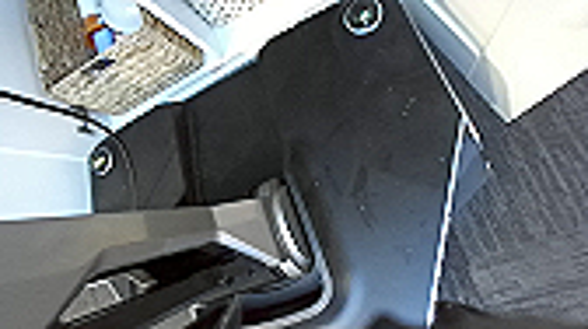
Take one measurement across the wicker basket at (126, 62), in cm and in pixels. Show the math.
Physical span ~ 35.3 cm
Opposite edges: (36, 49), (189, 72)
Apparent span = sqrt((189 - 36)**2 + (72 - 49)**2) = 155 px
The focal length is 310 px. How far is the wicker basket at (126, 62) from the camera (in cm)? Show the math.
Distance from the camera = focal length * physical span / apparent span = 310 * 35.3 / 155 = 70.6 cm
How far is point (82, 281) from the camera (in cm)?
15.7
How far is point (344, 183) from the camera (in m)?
0.411
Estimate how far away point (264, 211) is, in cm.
34.3
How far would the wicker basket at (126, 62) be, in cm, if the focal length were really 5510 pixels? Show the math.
Distance from the camera = focal length * physical span / apparent span = 5510 * 35.3 / 155 = 1254.9 cm
